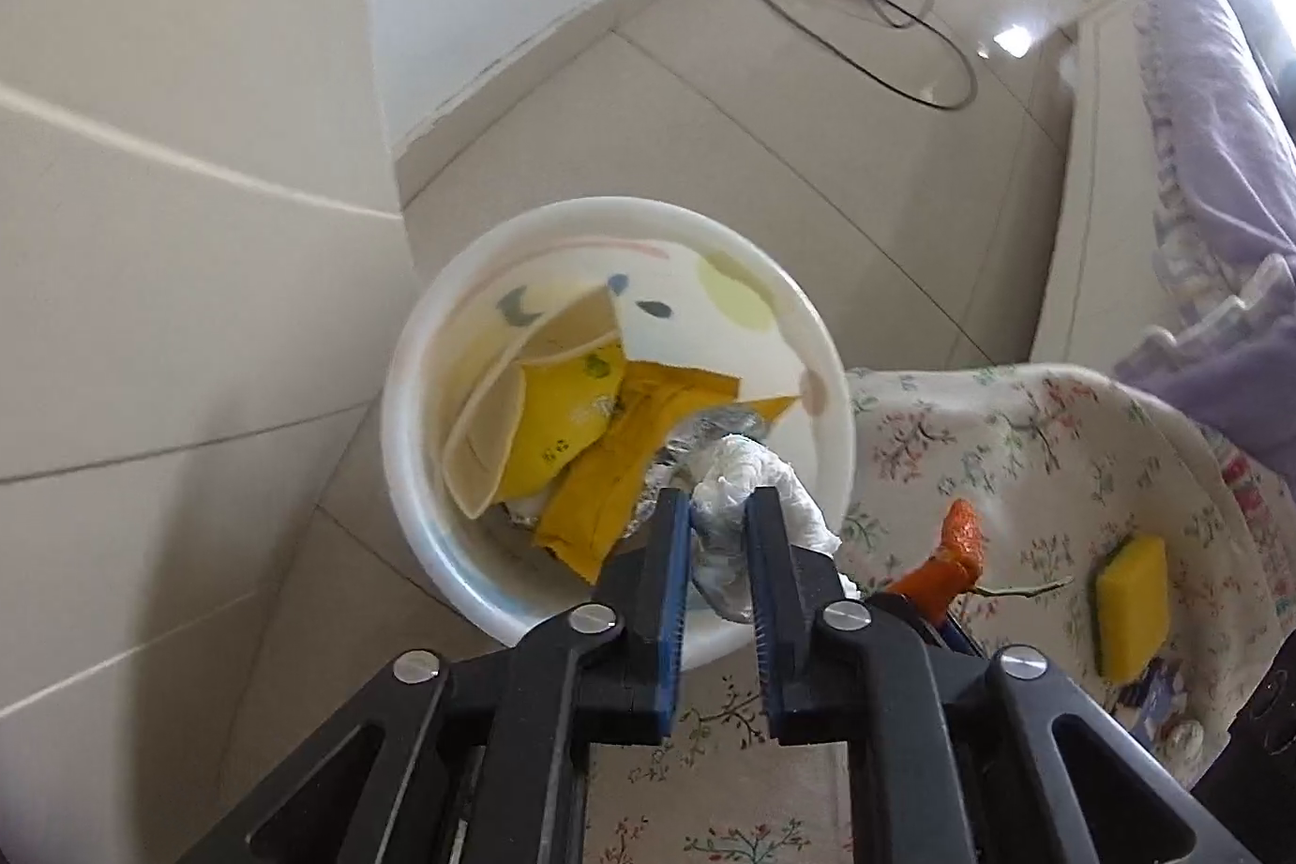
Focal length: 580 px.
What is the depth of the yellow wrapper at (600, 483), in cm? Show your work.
Real size ≈ 12.8 cm
Edge pixels: (550, 550), (689, 369)
Apparent size = √((689 - 550)² + (550 - 369)²) = 228 px
Distance = focal length · real size / apparent size = 580 · 12.8 / 228 = 32.6 cm
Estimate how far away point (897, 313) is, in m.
0.722
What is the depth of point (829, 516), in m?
0.241
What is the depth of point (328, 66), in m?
0.140
